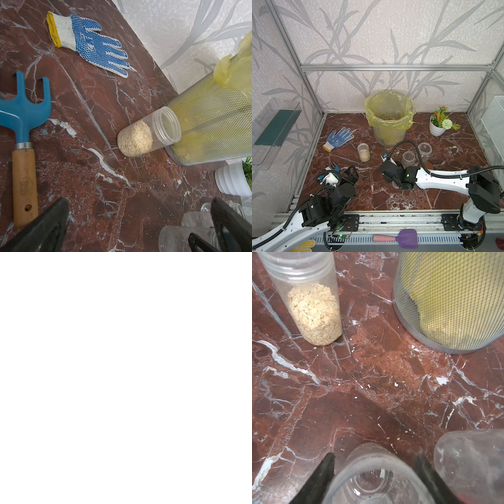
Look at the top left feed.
Q: in the tool frame, how should the end effector translate to align with the blue hand rake at (16, 109) (mm)?
Just 160 millimeters to the left and 23 millimeters up.

What is the projected distance from the fingertips to the blue hand rake at (16, 109) along the approach direction (mm)?
109 millimeters from the fingertips.

